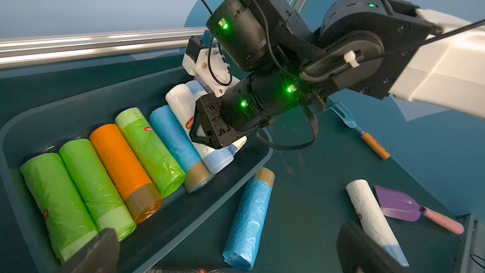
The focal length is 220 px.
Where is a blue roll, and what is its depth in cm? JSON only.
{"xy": [241, 246], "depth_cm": 29.8}
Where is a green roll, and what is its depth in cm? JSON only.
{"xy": [100, 196], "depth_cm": 27.6}
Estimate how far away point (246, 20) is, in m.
0.19
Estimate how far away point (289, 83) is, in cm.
19.9
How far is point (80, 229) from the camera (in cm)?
25.0
